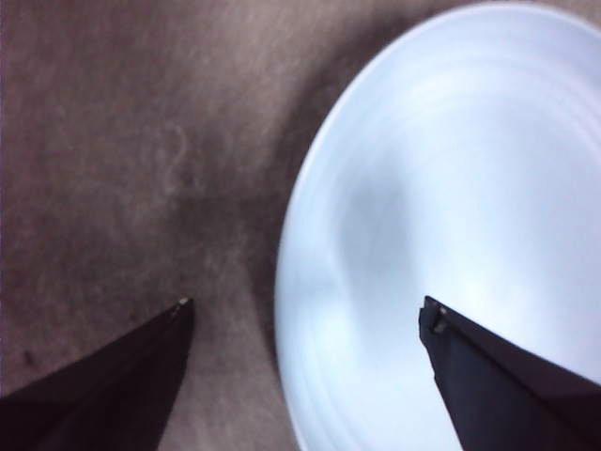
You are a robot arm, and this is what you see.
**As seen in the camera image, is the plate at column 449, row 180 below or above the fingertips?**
In the camera image, the plate at column 449, row 180 is above the fingertips.

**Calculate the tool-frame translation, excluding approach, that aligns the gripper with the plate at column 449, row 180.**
The sideways and vertical offset from the gripper's axis to the plate at column 449, row 180 is 5.5 cm right and 3.0 cm up.

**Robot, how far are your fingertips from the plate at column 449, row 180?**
The plate at column 449, row 180 lies roughly 7.8 cm from the fingertips.

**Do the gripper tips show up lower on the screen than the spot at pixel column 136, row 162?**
Yes.

